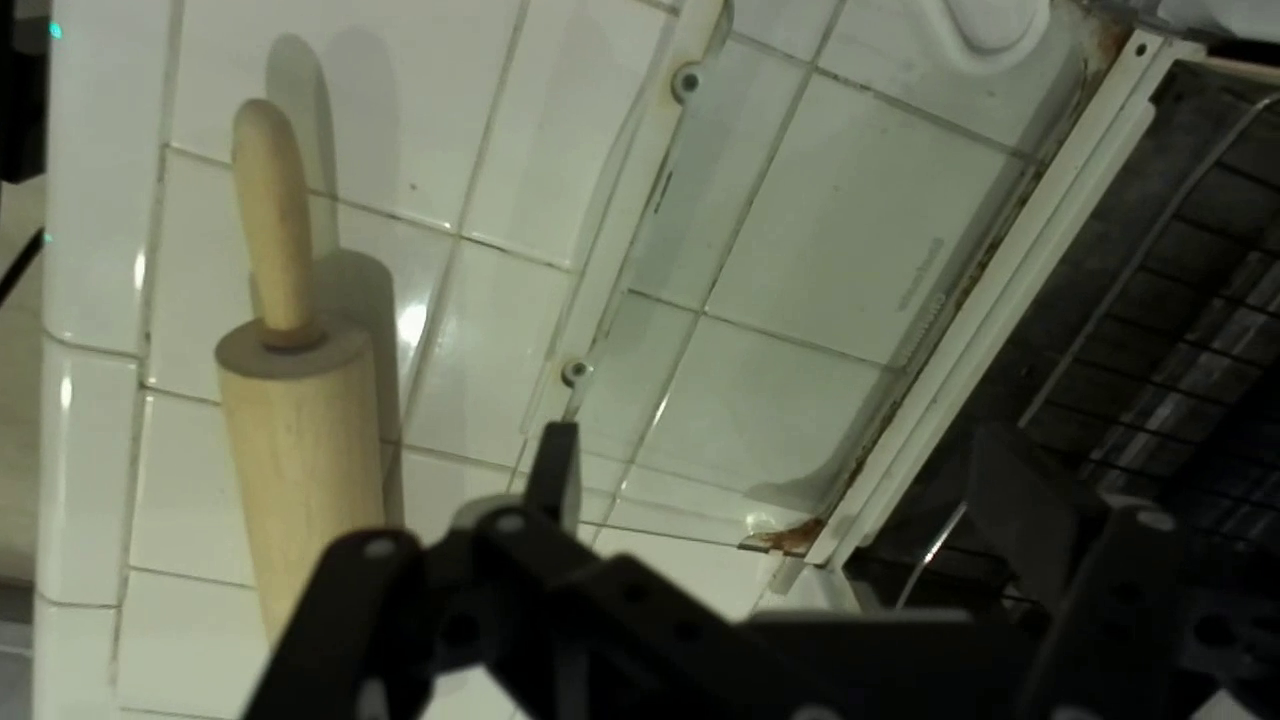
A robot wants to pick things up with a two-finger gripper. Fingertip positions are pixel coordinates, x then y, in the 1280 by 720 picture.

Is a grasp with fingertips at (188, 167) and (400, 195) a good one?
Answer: No

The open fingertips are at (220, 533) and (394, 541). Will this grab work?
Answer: No

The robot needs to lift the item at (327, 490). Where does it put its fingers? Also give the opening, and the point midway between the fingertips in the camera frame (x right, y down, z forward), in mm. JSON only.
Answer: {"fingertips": [[212, 390], [404, 395]], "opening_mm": 75, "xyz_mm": [-138, 12, 303]}

